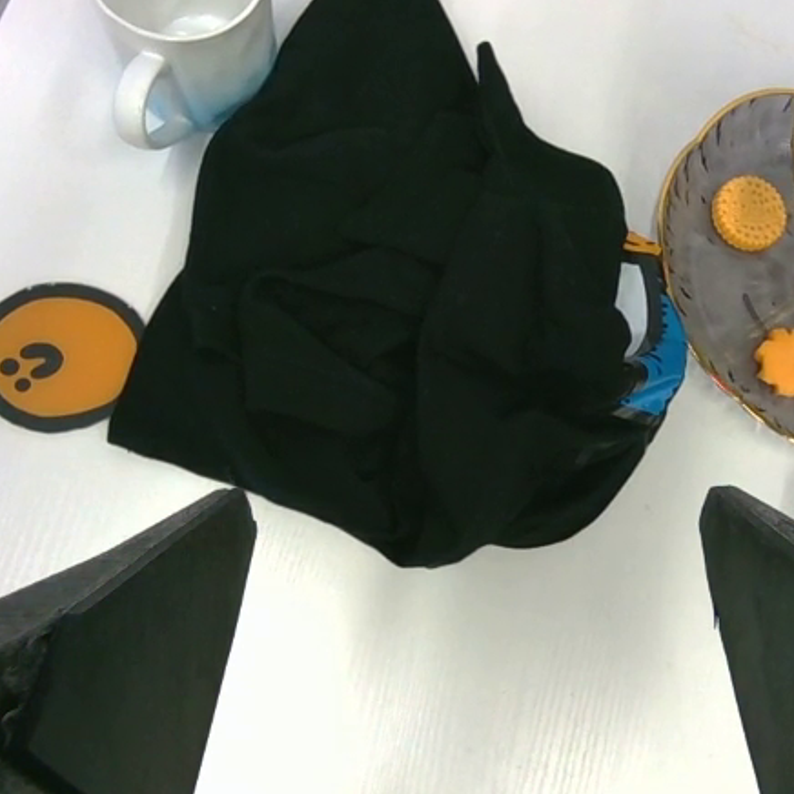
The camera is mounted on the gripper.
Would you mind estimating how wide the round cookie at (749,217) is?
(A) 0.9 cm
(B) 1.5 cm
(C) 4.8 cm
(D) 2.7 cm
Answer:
C
